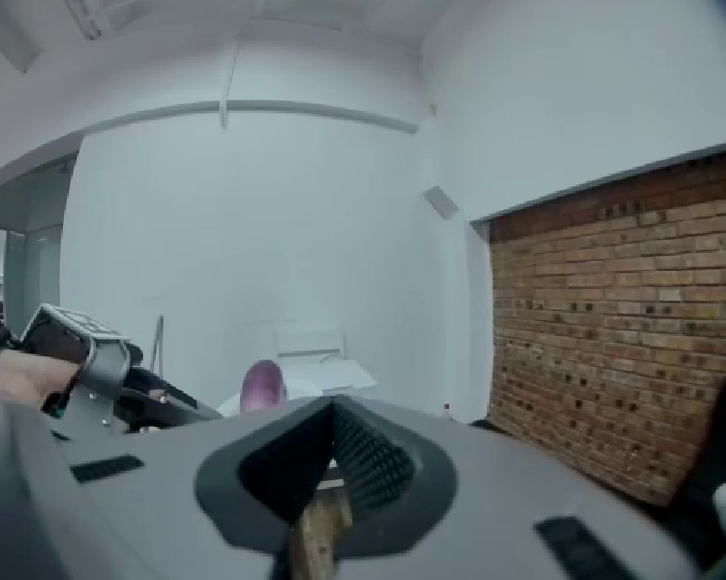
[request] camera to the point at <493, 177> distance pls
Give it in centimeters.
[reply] 103.8
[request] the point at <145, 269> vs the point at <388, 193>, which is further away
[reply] point at <388, 193>
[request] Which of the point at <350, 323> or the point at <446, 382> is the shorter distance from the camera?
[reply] point at <350, 323>
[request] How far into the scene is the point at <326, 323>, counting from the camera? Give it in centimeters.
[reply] 107.9
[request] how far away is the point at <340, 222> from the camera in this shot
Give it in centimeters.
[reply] 111.1
